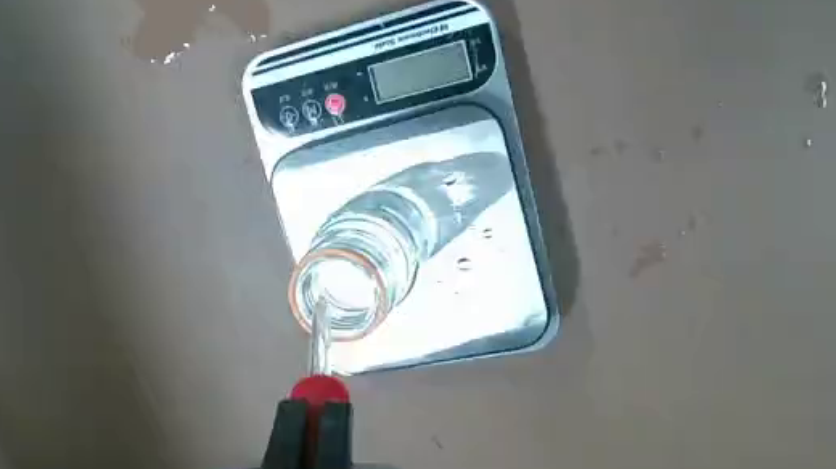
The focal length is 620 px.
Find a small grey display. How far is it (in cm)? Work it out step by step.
Location: (438, 66)
Opposite edges: (373, 83), (468, 59)
Apparent size = √((468 - 373)² + (83 - 59)²) = 98 px
True size ≈ 5.3 cm
Distance = focal length · true size / apparent size = 620 · 5.3 / 98 = 33.5 cm
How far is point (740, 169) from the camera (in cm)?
33.1
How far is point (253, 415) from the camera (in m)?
0.444
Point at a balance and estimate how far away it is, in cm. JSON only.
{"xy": [399, 93], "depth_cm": 34.4}
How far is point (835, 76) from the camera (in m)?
0.310
